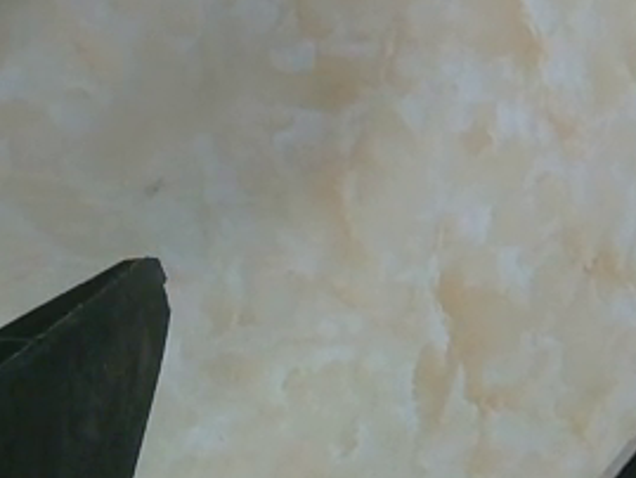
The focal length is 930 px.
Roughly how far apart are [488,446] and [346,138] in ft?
0.39

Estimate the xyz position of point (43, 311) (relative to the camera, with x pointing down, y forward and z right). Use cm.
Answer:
(0.9, 12.5, -3.5)

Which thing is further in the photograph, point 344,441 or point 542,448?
point 542,448

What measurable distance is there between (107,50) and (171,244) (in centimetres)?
4.7

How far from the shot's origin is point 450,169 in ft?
0.83

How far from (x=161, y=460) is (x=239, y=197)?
2.64 inches

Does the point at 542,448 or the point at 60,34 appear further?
the point at 542,448

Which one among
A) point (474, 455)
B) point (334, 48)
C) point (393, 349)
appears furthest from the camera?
point (474, 455)

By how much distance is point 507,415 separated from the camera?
293 mm

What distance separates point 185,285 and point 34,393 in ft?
0.38

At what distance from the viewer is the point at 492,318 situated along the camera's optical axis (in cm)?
27.8

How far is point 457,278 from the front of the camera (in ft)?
0.87

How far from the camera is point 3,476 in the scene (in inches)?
4.00

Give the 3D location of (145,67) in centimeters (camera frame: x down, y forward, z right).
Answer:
(-3.7, 20.2, -3.7)

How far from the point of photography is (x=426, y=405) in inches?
10.78

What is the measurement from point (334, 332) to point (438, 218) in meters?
0.04

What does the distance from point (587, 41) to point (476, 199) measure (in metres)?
0.06

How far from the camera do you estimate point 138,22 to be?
19.8cm

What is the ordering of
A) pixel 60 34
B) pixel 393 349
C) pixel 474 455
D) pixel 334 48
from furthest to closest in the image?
pixel 474 455 > pixel 393 349 > pixel 334 48 > pixel 60 34

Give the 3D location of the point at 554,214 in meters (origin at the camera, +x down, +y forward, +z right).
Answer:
(-0.008, 0.279, 0.073)

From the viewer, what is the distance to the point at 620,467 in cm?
33.3

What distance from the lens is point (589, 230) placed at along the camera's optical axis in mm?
289

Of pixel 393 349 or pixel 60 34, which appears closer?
pixel 60 34
